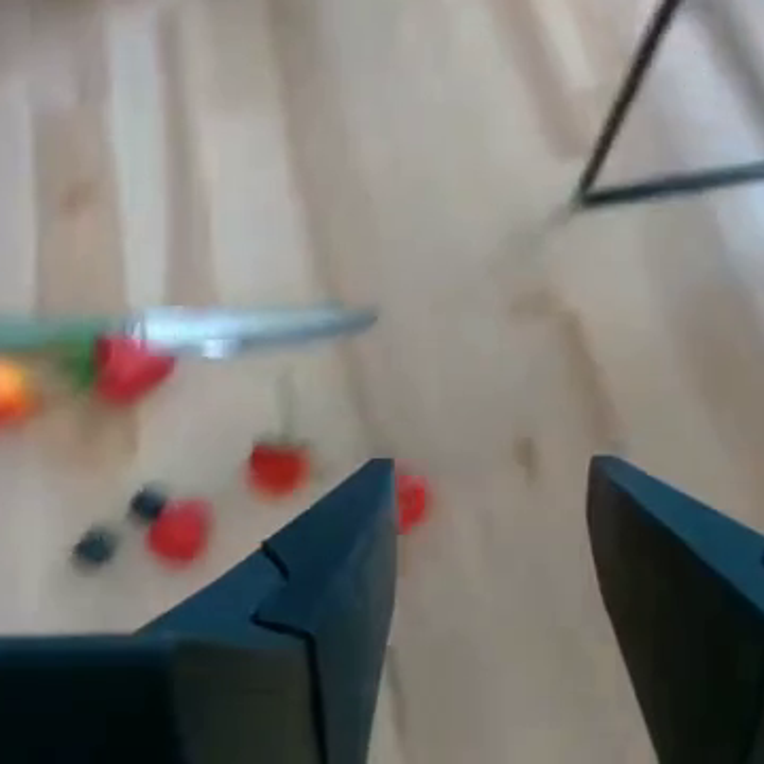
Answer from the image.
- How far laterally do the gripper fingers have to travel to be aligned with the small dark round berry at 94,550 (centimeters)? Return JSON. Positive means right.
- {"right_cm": -15}
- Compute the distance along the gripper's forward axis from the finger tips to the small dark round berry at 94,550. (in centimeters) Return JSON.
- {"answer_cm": 15}
